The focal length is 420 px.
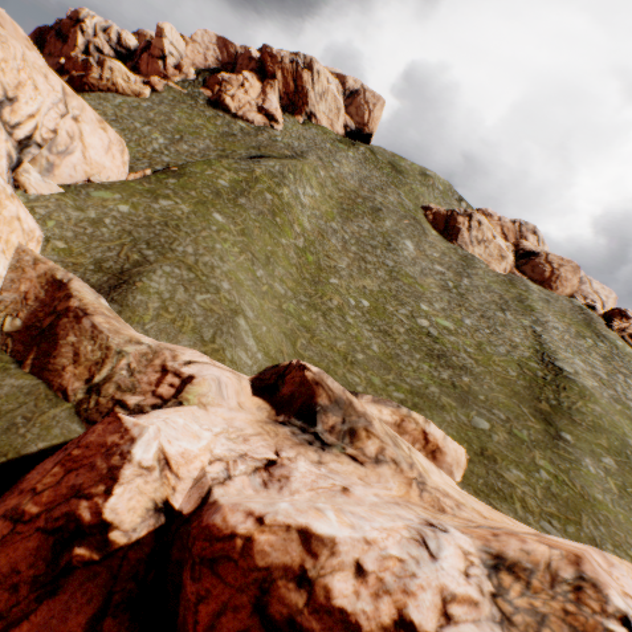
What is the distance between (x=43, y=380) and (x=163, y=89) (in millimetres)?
65303

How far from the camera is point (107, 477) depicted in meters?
11.0

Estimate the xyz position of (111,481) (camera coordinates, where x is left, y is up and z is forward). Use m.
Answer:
(5.34, -4.34, 10.82)

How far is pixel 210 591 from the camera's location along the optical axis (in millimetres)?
8415

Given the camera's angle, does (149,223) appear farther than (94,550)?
Yes

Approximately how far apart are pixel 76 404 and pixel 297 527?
11.8 m

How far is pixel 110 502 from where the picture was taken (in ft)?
34.3

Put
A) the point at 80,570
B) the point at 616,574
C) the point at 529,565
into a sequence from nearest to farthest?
1. the point at 80,570
2. the point at 529,565
3. the point at 616,574

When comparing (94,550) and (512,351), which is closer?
(94,550)

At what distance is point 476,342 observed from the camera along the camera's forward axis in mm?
39024

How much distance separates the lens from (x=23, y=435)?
14.6 metres

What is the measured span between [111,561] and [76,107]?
104ft

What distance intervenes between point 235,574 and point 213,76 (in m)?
81.1

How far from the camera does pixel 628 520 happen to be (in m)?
23.3

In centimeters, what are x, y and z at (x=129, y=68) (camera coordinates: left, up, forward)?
(3198, 4225, 7362)

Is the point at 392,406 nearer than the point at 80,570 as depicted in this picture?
No

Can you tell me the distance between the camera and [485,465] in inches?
933

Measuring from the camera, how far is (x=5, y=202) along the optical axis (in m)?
19.8

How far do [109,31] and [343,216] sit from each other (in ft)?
198

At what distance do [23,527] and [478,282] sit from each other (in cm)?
5198

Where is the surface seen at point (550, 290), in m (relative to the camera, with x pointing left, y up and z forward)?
(-33.31, 3.48, 61.17)

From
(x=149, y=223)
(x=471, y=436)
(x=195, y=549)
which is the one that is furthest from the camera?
(x=149, y=223)

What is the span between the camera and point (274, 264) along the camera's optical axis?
3435cm
